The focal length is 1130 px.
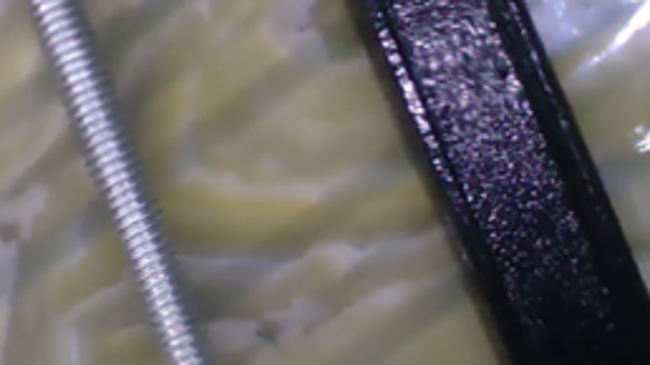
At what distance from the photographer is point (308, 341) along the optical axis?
1.086 ft

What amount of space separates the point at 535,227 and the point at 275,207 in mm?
75

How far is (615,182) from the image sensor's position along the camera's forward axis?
33.6cm

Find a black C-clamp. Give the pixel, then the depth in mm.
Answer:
(497, 132), 322 mm

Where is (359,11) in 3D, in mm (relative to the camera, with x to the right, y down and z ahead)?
(10, -49, 328)

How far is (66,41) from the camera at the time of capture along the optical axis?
31.1 cm

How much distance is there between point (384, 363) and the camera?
1.087 feet

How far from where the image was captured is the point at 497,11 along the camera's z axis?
0.33 metres

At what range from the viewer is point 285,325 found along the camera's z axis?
33.1 cm

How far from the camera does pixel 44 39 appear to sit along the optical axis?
31.3 centimetres

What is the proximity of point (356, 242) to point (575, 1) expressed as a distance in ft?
0.32

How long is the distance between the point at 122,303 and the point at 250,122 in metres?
0.07

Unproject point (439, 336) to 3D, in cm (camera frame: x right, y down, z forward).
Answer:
(3.4, 4.5, 33.2)

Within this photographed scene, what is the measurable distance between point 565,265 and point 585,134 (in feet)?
0.14

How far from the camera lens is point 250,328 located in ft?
1.08
